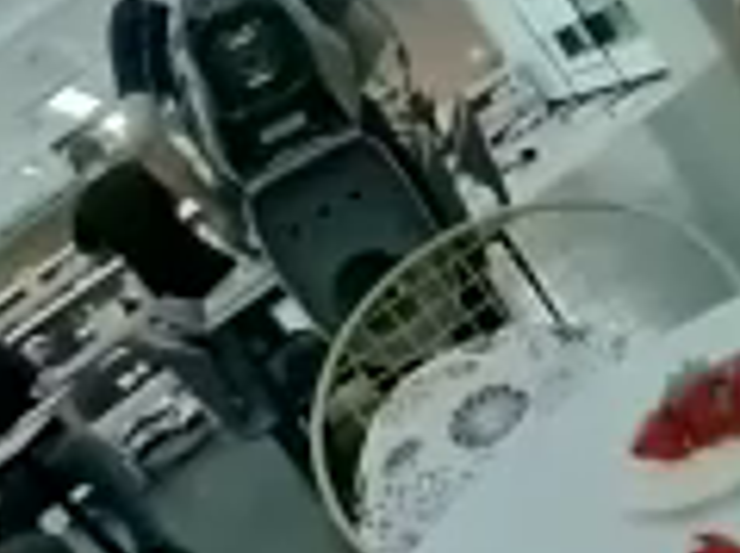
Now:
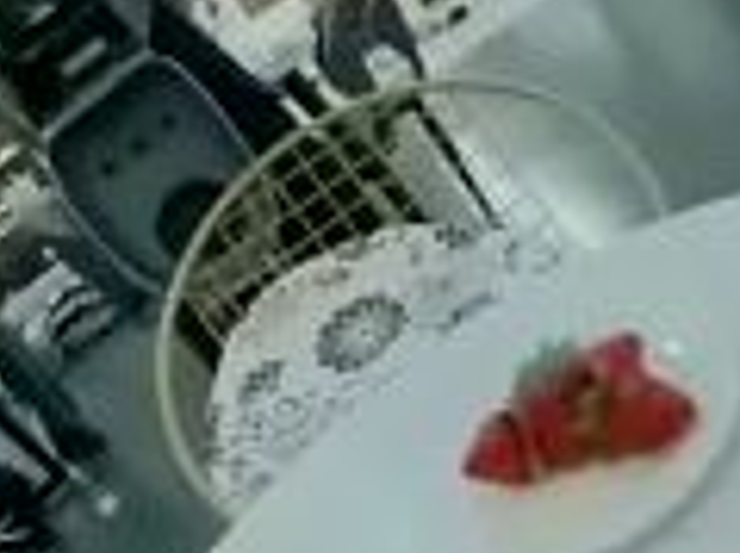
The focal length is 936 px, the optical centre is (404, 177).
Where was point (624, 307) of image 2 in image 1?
[738, 344]
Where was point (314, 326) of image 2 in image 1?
[447, 410]
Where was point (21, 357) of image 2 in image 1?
[113, 473]
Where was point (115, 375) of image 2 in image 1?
[199, 496]
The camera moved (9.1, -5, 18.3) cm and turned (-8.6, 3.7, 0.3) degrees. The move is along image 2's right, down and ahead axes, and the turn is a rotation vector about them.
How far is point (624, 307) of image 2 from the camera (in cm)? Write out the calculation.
In image 1: (738, 344)
Lens distortion: too large to triangulate
Depth by eye: about 47.5 cm
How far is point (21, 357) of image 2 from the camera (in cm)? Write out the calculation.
In image 1: (113, 473)
Lens distortion: too large to triangulate
Depth by eye: about 309.3 cm
